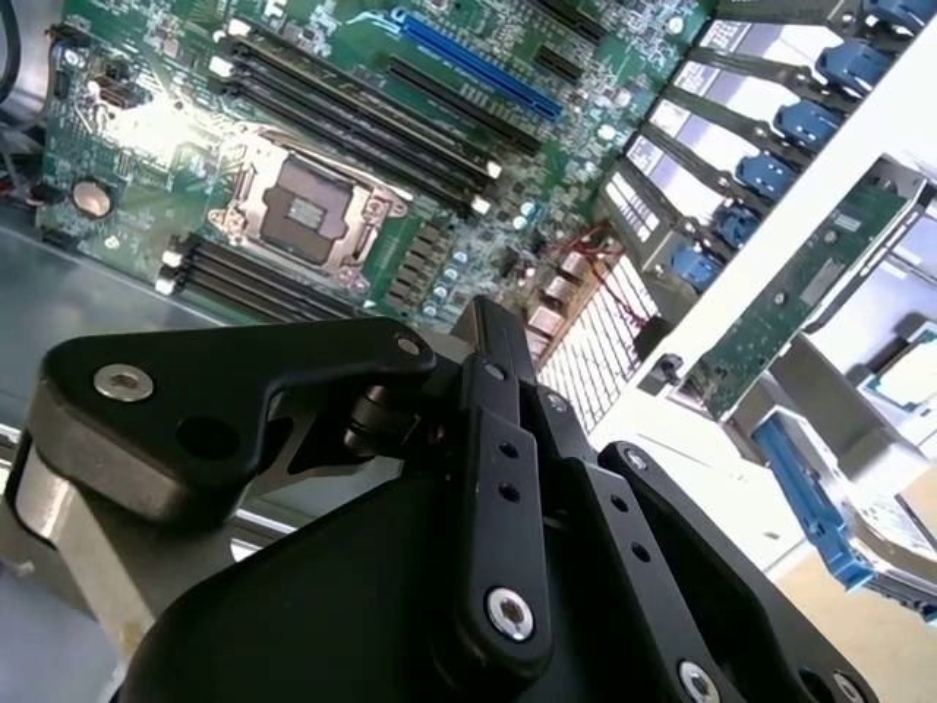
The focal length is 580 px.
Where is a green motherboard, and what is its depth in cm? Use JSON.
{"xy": [173, 125], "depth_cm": 31.4}
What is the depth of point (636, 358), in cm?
23.1
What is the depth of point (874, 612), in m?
1.86
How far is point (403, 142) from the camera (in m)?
0.32
